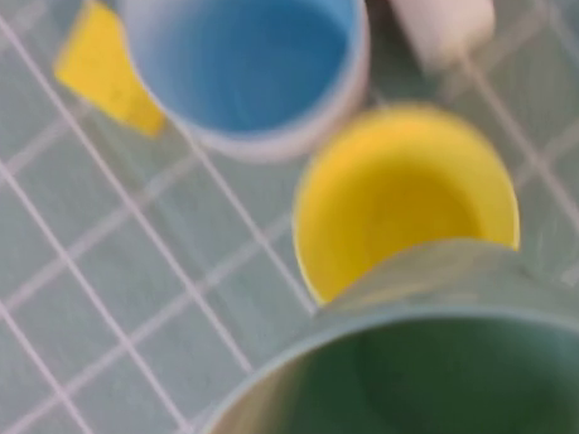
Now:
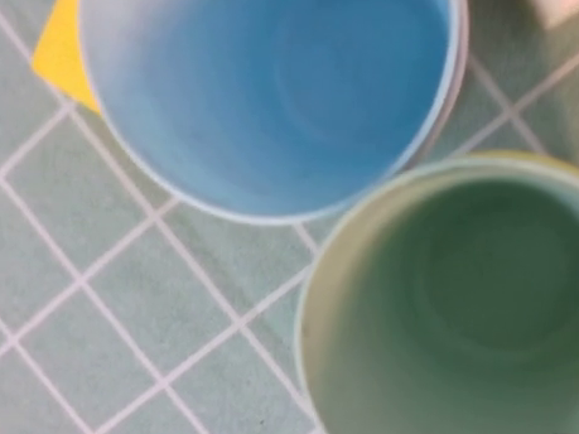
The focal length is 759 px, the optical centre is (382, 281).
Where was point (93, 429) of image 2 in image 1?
[64, 384]
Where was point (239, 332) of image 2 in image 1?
[194, 300]
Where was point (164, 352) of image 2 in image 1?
[129, 316]
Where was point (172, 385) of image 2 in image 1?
[135, 346]
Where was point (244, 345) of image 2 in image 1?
[198, 312]
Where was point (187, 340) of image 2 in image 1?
[151, 306]
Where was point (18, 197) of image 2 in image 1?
[20, 192]
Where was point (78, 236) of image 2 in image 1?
[68, 223]
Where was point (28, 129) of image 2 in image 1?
[35, 139]
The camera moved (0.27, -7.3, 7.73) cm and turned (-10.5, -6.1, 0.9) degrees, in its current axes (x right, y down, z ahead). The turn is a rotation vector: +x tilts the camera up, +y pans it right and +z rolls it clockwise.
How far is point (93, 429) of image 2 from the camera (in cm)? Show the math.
Same point in image 1: (64, 384)
Lens distortion: small
Corrected for the turn = (64, 384) rotated by (10.5, 6.1, -0.9) degrees = (158, 247)
Disparity in y = 247 − 429 = -182 px
Pixels from centre = 247 − 281 = -34 px
Depth = (focal length × move down − pixels from centre × move ahead) ÷ disparity = (759 × (-7.3) − (-34) × 7.73) ÷ (-182) = (-5540.7 − (-262.82)) ÷ (-182) = -5277.88 ÷ (-182) = 29.0 cm
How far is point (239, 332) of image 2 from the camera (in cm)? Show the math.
Same point in image 1: (194, 300)
Lens distortion: small
Corrected for the turn = (194, 300) rotated by (10.5, 6.1, -0.9) degrees = (276, 163)
Disparity in y = 163 − 332 = -169 px
Pixels from centre = 163 − 281 = -118 px
Depth = (focal length × move down − pixels from centre × move ahead) ÷ disparity = (759 × (-7.3) − (-118) × 7.73) ÷ (-169) = (-5540.7 − (-912.14)) ÷ (-169) = -4628.56 ÷ (-169) = 27.4 cm
